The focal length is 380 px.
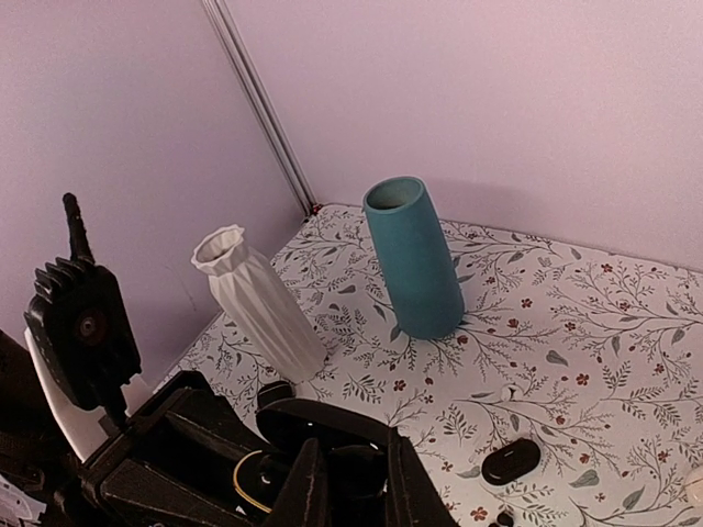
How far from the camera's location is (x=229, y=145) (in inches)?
27.86

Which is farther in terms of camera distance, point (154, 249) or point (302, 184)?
point (302, 184)

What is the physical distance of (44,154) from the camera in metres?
0.435

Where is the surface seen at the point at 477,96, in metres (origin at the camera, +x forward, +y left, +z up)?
(0.473, -0.175, 0.232)

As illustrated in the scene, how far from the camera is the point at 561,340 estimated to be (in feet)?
1.407

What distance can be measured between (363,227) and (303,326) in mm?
312

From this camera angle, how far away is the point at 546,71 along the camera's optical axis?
15.21 inches

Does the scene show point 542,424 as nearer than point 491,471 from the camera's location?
No

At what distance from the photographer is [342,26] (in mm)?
507

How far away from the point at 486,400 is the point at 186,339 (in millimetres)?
587

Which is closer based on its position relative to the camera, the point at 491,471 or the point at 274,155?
the point at 491,471

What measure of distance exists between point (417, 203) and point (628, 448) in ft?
1.194

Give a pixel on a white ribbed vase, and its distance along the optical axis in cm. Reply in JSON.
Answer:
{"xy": [258, 309], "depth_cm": 42.1}

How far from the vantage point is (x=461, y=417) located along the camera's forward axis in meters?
0.407

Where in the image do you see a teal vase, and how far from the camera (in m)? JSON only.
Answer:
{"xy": [412, 258], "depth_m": 0.415}

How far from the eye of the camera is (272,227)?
0.843 meters

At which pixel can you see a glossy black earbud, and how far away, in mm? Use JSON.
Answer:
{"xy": [361, 483], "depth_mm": 81}

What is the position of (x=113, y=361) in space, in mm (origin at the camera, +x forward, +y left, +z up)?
(120, 91, -38)

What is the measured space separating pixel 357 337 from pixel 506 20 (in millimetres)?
483

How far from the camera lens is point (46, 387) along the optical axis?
111 millimetres
